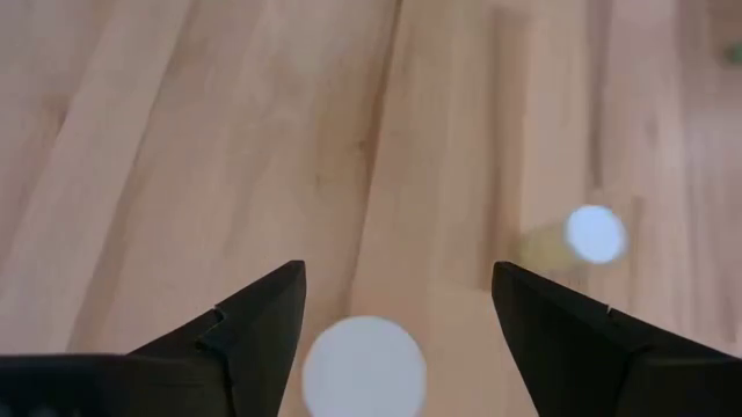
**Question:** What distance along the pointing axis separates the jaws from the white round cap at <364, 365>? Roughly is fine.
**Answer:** 2 centimetres

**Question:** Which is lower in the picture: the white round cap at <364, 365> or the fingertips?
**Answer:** The white round cap at <364, 365>

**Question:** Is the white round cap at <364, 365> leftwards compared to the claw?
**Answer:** Yes

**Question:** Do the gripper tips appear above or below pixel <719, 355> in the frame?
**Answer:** Above

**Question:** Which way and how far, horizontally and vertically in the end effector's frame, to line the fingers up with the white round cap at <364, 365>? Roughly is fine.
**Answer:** 1 centimetre left; 5 centimetres down

